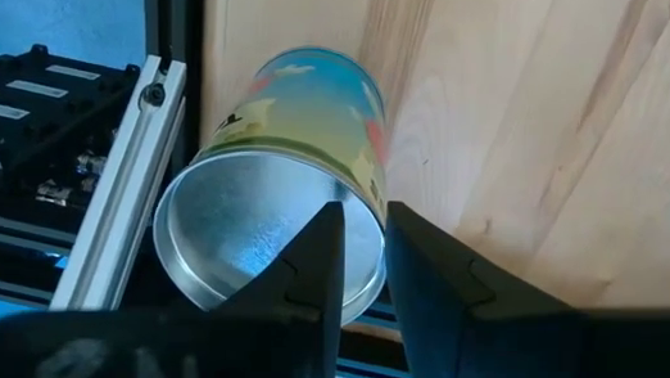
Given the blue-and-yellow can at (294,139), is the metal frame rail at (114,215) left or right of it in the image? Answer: left
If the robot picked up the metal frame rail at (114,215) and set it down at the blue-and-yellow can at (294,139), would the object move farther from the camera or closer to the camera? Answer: closer
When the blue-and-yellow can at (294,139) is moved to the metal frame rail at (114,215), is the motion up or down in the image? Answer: down
